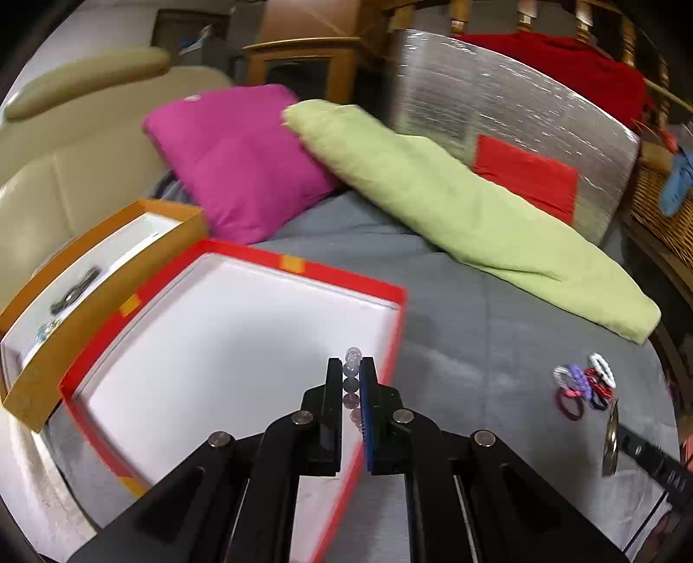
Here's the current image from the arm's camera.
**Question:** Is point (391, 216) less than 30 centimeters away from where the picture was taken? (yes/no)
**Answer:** no

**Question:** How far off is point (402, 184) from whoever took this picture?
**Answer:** 37.3 centimeters

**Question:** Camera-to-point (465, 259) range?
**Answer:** 39.4 centimeters

